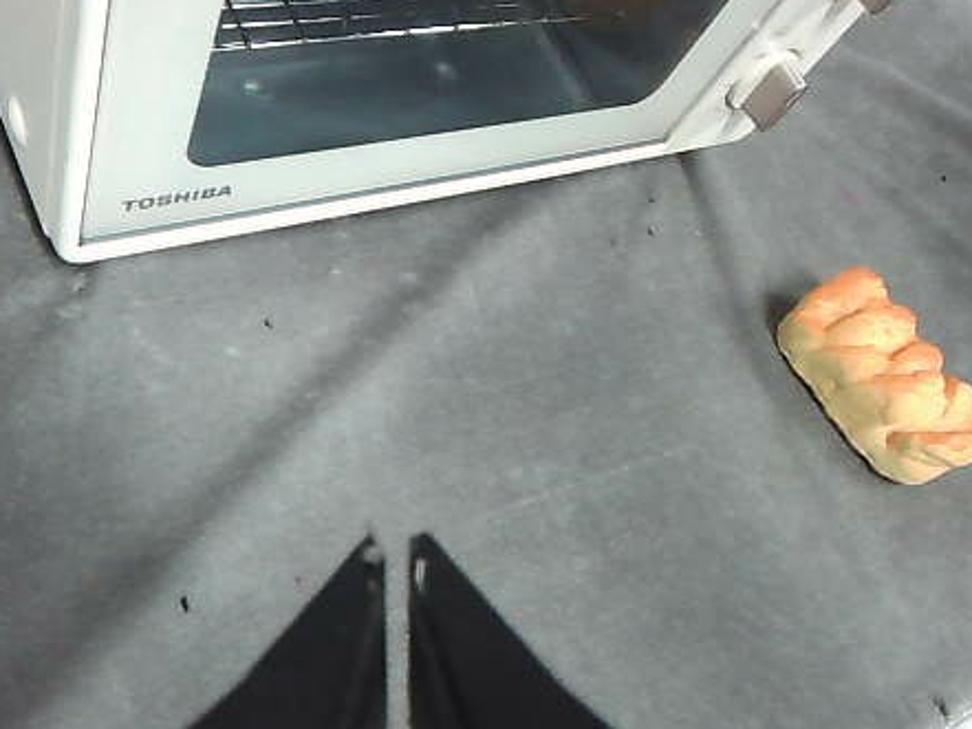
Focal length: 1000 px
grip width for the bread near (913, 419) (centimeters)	5.6
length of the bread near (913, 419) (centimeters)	10.2
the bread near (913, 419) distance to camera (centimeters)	45.1
